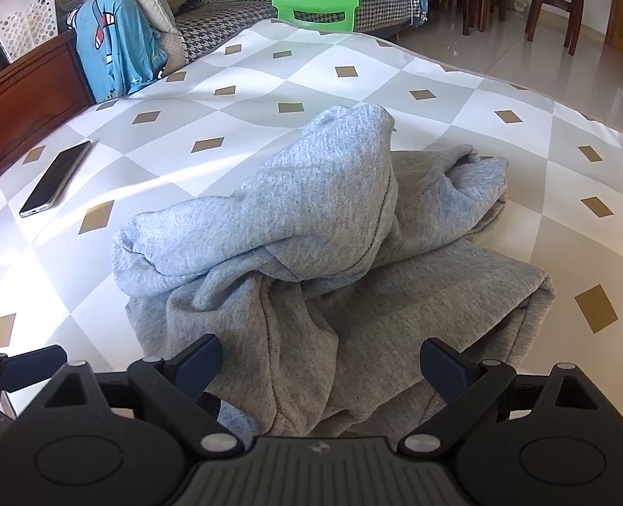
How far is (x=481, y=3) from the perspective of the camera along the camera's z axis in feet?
5.599

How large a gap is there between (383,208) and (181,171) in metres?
0.320

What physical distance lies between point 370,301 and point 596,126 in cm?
70.6

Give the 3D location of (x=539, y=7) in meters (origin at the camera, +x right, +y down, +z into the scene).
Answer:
(1.633, -1.802, 1.608)

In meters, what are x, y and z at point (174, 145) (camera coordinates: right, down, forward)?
(-0.202, -0.158, 0.464)

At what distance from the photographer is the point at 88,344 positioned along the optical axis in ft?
0.887

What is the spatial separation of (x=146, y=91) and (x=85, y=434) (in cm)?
80.6

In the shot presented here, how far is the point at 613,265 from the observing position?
0.272 meters

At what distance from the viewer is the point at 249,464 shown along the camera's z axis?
1.94 inches

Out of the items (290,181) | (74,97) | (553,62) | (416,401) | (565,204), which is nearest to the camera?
(290,181)

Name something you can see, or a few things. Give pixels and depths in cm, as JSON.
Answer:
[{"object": "grey-and-white checked cover", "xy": [573, 178], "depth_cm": 40.0}, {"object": "crumpled light grey sweatshirt", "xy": [317, 252], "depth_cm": 15.8}]

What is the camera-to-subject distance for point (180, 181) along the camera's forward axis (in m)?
0.397

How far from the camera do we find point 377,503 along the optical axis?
0.135 feet

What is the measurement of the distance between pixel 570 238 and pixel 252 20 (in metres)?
0.984

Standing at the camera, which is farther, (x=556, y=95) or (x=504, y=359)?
(x=556, y=95)

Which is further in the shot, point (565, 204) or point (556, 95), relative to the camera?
point (556, 95)

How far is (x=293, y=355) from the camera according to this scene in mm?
168

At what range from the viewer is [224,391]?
15.1 cm
